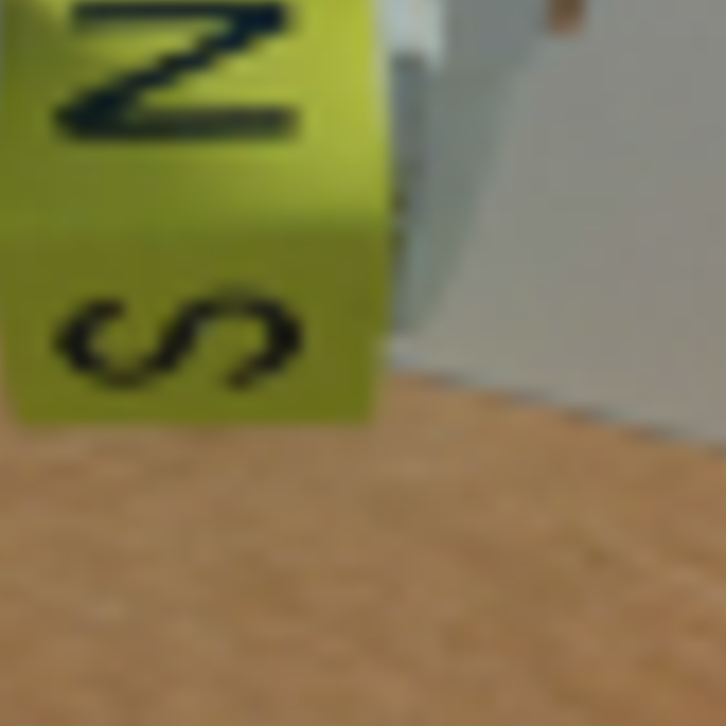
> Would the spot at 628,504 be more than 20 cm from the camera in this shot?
yes
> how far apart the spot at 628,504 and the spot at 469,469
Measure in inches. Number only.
1.5
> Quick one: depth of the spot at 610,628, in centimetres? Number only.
39.8
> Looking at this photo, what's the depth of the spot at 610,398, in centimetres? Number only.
43.7
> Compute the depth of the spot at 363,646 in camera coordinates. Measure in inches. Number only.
16.0
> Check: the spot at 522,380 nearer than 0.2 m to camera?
no
